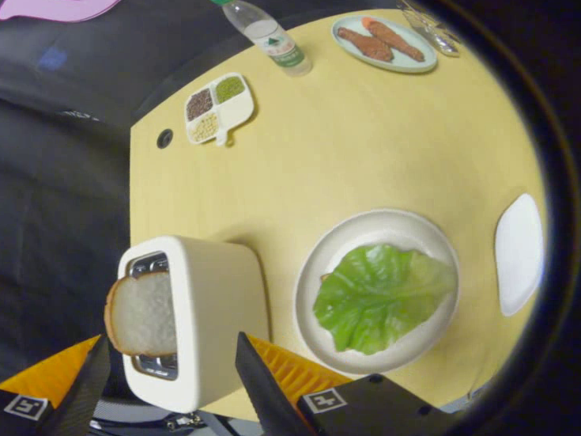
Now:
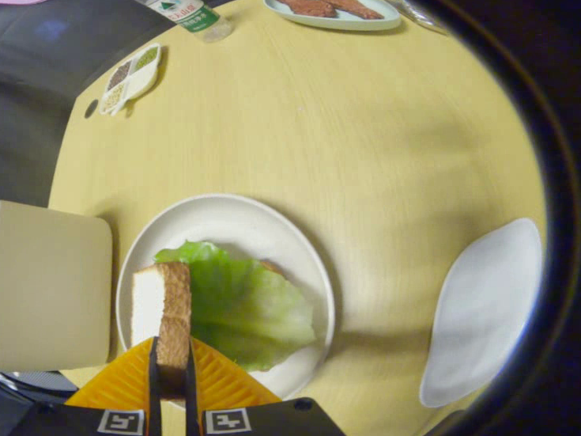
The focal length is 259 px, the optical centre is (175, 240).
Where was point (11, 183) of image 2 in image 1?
[71, 222]
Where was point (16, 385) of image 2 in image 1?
[102, 428]
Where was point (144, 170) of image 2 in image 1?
[275, 196]
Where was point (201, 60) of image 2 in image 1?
[294, 93]
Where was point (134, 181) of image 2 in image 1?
[267, 207]
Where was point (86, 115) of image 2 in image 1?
[159, 145]
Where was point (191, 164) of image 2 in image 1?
[328, 189]
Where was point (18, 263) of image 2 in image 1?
[208, 295]
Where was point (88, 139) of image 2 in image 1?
[176, 170]
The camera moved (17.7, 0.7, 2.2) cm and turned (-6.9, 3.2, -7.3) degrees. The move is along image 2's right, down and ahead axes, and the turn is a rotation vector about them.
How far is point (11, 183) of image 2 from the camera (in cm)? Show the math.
Same point in image 1: (71, 222)
Lens distortion: too large to triangulate
Depth ≈ 66.7 cm
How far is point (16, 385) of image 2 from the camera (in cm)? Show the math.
Same point in image 1: (102, 428)
Lens distortion: too large to triangulate
Depth ≈ 58.0 cm
